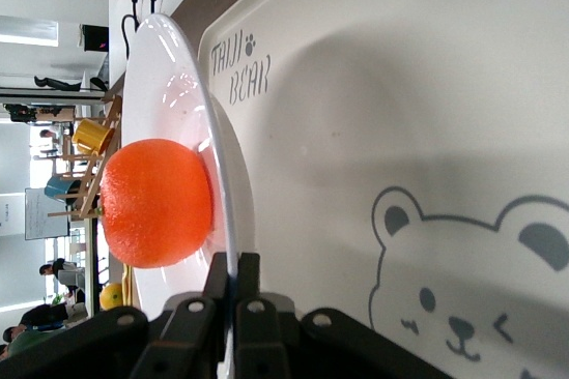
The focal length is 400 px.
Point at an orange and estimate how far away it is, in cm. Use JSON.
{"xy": [154, 184], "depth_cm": 19.1}
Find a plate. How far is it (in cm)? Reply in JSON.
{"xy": [169, 105], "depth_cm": 24.0}
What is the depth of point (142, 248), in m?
0.189
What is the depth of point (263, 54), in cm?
32.3
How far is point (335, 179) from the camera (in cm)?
24.3
